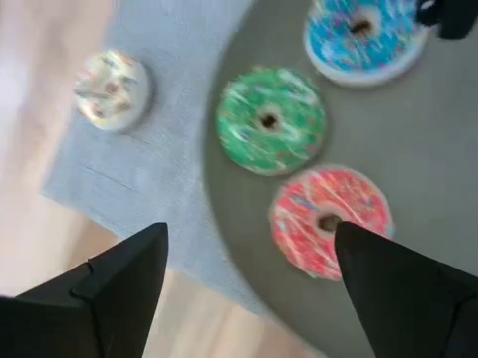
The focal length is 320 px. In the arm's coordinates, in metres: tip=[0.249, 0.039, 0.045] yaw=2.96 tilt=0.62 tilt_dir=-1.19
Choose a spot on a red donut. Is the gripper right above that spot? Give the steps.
Red donut: at (329, 195)
Going straight down, the gripper lands at: (277, 238)
Offset right in the image ≈ 0.023 m
Offset up in the image ≈ 0.017 m
Image right, in the arm's axes = (cos(yaw), sin(yaw)) = (cos(2.96), sin(2.96)) = (-0.984, 0.181)
Image up, in the arm's axes = (-sin(yaw), cos(yaw)) = (-0.181, -0.984)
Move = offset right · image right + offset up · image up = 0.023 · (-0.984, 0.181) + 0.017 · (-0.181, -0.984) = (-0.026, -0.013) m
Target = tip + move = (0.249, 0.039) + (-0.026, -0.013) = (0.223, 0.026) m
Distance to move = √((-0.026)² + (-0.013)²) = 0.029 m
Lined up (within 0.02 m)? 0.029 ≥ 0.02, so no
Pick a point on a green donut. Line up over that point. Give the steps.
Green donut: at (272, 120)
Going straight down, the gripper lands at: (277, 238)
Offset right in the image ≈ 0.001 m
Offset up in the image ≈ 0.052 m
Image right, in the arm's axes = (cos(yaw), sin(yaw)) = (cos(2.96), sin(2.96)) = (-0.984, 0.181)
Image up, in the arm's axes = (-sin(yaw), cos(yaw)) = (-0.181, -0.984)
Move = offset right · image right + offset up · image up = 0.001 · (-0.984, 0.181) + 0.052 · (-0.181, -0.984) = (-0.010, -0.051) m
Target = tip + move = (0.249, 0.039) + (-0.010, -0.051) = (0.239, -0.012) m
Distance to move = √((-0.010)² + (-0.051)²) = 0.052 m
Lined up already (within 0.02 m)? 0.052 ≥ 0.02, so no
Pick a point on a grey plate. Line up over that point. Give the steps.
Grey plate: at (435, 133)
Going straight down, the gripper lands at: (277, 238)
Offset right in the image ≈ 0.067 m
Offset up in the image ≈ 0.043 m
Image right, in the arm's axes = (cos(yaw), sin(yaw)) = (cos(2.96), sin(2.96)) = (-0.984, 0.181)
Image up, in the arm's axes = (-sin(yaw), cos(yaw)) = (-0.181, -0.984)
Move = offset right · image right + offset up · image up = 0.067 · (-0.984, 0.181) + 0.043 · (-0.181, -0.984) = (-0.074, -0.030) m
Target = tip + move = (0.249, 0.039) + (-0.074, -0.030) = (0.175, 0.009) m
Distance to move = √((-0.074)² + (-0.030)²) = 0.080 m
Lined up already (within 0.02 m)? 0.080 ≥ 0.02, so no
